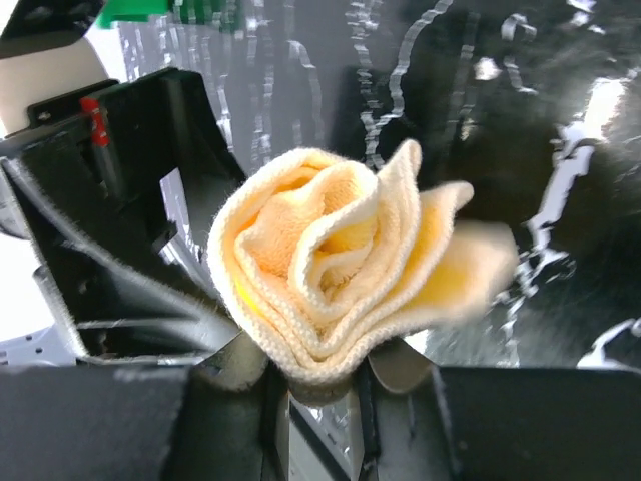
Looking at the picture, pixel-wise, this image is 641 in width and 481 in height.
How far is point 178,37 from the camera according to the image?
0.35 metres

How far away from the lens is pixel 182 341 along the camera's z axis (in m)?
0.17

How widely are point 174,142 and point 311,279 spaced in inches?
5.51

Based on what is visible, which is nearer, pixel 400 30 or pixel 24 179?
pixel 24 179

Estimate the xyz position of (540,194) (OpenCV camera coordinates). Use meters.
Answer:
(0.067, -0.015, 0.120)

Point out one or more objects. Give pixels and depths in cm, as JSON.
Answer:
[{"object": "roll", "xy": [321, 271], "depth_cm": 9.9}]

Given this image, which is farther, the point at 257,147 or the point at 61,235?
the point at 257,147

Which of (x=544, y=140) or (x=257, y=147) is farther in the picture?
(x=257, y=147)

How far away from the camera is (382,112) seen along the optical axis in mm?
167

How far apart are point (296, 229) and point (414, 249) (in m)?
0.04

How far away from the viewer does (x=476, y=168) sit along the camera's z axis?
13.7 centimetres

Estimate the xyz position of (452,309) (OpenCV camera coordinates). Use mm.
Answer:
(36, 18, 112)

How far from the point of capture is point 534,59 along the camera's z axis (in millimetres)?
112

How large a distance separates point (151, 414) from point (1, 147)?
0.13 meters

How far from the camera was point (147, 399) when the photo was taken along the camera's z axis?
33 millimetres

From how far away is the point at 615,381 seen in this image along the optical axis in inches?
1.33

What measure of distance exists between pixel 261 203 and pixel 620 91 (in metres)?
0.09

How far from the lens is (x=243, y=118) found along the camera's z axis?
282 millimetres
